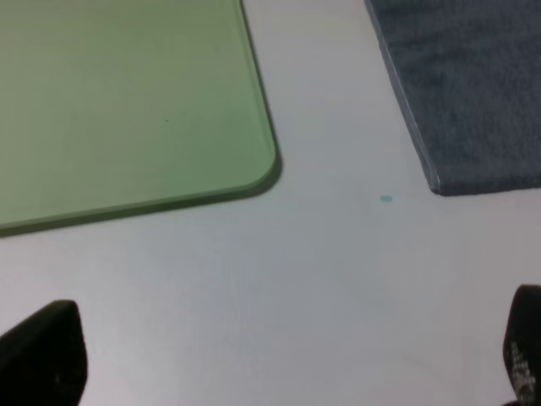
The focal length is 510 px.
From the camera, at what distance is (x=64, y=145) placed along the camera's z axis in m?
0.409

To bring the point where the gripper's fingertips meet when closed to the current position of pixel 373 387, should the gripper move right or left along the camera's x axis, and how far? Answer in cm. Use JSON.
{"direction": "right", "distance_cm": 5.8}

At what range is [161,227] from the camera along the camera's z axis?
386mm

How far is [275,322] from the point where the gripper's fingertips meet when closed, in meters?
0.228

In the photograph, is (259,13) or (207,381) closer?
(207,381)

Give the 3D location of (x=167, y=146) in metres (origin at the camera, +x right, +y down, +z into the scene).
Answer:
(-0.086, -0.047, 0.413)

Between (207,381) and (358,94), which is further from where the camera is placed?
(358,94)

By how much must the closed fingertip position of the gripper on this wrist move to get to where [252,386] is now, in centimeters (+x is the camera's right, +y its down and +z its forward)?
(-1.7, 8.3, 19.7)

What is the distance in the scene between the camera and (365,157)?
429 millimetres

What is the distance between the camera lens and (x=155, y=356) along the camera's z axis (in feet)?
1.084

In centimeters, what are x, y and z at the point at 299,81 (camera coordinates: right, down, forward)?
(2.3, -11.4, 47.5)

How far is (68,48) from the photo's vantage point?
0.467 m

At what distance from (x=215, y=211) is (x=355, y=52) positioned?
222mm

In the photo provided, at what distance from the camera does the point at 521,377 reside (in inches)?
4.62

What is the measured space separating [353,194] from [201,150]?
0.416 ft

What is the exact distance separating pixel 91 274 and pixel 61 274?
0.068 feet

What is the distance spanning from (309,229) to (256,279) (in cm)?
5.8

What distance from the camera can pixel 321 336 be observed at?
1.122 feet

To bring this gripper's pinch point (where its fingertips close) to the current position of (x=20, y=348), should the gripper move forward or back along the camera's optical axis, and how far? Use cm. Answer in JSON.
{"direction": "back", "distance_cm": 2.7}

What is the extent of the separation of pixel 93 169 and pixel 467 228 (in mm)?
290

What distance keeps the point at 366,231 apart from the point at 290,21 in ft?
0.820

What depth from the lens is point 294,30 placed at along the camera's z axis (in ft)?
1.687

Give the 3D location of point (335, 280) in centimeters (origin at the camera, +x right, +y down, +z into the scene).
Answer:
(4.3, 5.4, 36.6)

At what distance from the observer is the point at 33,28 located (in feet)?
1.572
